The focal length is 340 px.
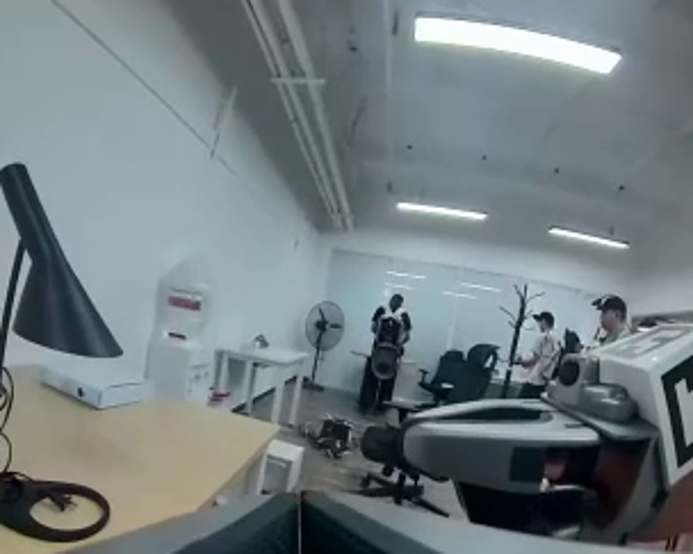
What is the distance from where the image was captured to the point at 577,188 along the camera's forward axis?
481.7cm

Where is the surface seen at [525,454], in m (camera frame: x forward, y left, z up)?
(0.154, -0.093, -0.087)

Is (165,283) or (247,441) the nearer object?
(247,441)

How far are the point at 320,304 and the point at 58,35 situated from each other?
15.631ft

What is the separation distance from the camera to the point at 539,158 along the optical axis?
4.433 m

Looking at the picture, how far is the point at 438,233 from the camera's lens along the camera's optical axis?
5.462 meters

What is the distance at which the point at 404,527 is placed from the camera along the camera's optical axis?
0.075 meters

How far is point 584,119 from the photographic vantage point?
11.244ft

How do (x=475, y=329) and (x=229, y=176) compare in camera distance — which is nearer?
(x=229, y=176)

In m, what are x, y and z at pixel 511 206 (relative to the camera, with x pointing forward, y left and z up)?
(5.382, -2.650, 1.154)

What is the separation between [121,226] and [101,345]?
138.4 centimetres

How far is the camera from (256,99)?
2.821 m

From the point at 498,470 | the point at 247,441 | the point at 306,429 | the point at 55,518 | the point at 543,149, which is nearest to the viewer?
the point at 498,470

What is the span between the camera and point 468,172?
16.444 ft

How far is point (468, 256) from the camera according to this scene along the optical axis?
5385mm

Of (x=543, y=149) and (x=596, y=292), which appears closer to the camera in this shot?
(x=543, y=149)

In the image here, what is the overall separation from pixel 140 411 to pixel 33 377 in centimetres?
46.5

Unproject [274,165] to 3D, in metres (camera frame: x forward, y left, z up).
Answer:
(3.492, 0.726, 1.183)

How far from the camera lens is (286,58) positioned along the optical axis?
7.132 ft

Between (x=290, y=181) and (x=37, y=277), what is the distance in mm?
3882

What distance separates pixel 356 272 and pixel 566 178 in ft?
11.413

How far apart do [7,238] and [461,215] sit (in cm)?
501.0

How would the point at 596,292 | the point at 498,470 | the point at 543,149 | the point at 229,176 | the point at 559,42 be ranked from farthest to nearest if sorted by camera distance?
the point at 596,292 → the point at 543,149 → the point at 229,176 → the point at 559,42 → the point at 498,470
